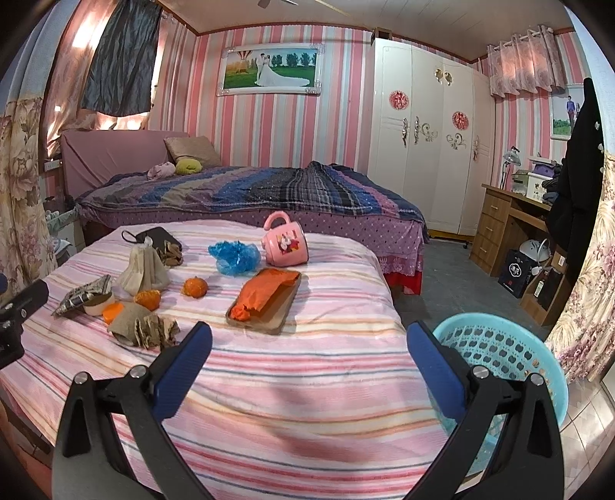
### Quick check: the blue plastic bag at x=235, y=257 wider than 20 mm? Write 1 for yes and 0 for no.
1

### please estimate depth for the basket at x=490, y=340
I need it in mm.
~294 mm

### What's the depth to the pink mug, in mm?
~410 mm

